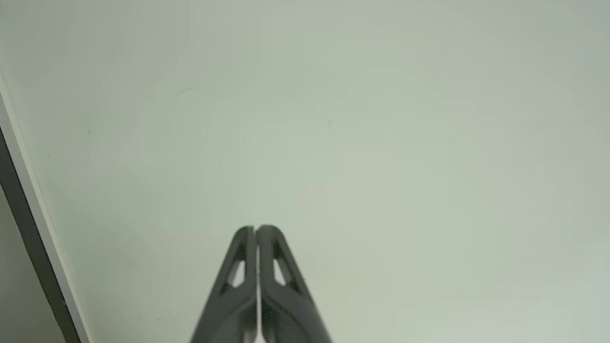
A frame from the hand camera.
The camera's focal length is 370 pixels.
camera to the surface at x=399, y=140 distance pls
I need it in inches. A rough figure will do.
27 in
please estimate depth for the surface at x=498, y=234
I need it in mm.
801 mm
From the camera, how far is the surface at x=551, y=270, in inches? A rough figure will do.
34 in
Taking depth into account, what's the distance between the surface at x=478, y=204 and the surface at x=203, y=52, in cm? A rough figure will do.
58 cm
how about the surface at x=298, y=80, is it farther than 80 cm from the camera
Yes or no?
no
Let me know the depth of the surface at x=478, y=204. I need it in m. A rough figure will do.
0.76 m
